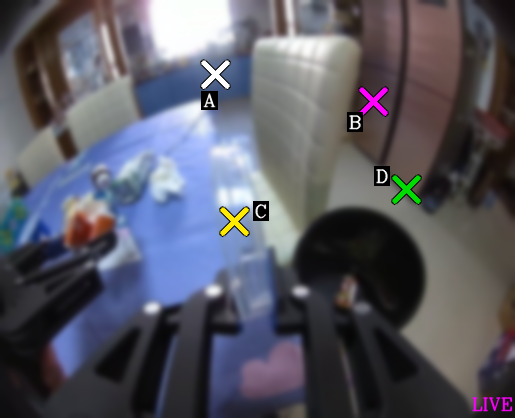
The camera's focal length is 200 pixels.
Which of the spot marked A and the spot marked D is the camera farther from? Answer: The spot marked A.
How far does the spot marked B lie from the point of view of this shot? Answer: 118.4 cm.
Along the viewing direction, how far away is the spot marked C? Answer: 7.3 cm.
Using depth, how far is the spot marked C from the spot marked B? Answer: 165.2 cm.
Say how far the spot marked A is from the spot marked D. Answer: 291.0 cm.
